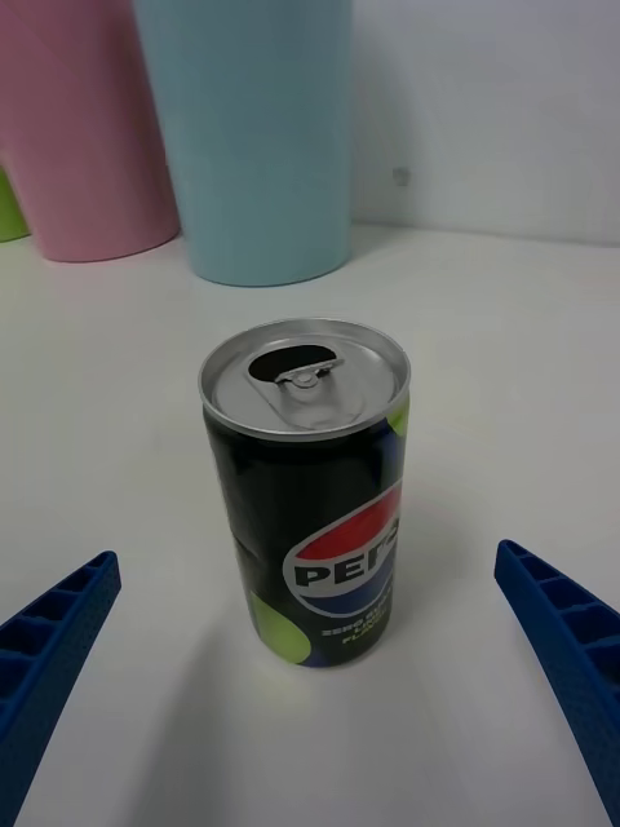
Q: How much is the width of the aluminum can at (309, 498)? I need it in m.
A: Just about 0.047 metres.
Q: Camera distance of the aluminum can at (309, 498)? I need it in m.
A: Its depth is about 0.117 metres.
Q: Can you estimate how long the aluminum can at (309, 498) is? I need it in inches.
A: 4.4 inches.
